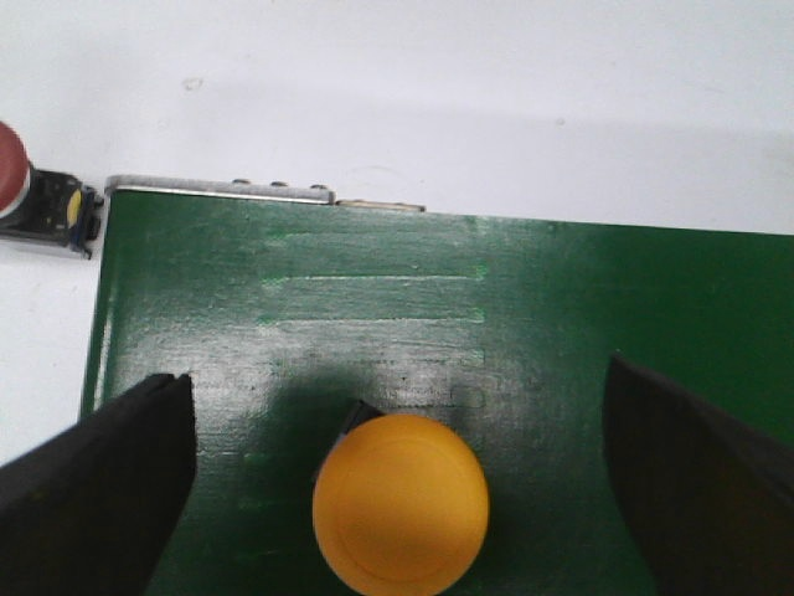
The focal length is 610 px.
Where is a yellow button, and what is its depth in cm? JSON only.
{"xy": [401, 491], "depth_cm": 13.3}
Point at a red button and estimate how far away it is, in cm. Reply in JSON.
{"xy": [15, 167], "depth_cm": 20.7}
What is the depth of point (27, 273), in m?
0.27
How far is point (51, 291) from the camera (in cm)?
27.0
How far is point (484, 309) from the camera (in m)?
0.21
